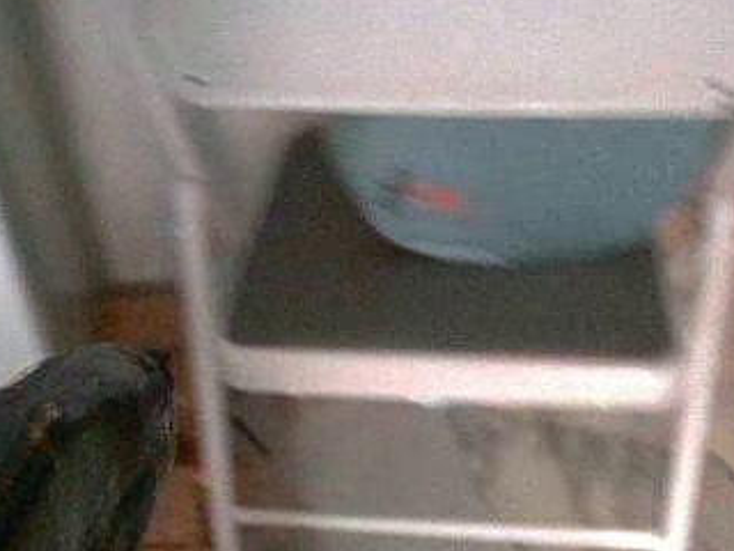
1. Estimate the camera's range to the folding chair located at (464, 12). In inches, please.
Around 21.0 in.
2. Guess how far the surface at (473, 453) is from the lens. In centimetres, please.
The surface at (473, 453) sits about 111.7 cm away.
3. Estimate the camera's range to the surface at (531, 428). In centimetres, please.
That's 115.0 cm.
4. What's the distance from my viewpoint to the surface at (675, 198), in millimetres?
That's 689 mm.
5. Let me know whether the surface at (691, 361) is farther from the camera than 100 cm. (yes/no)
no
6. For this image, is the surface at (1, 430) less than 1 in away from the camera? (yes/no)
no
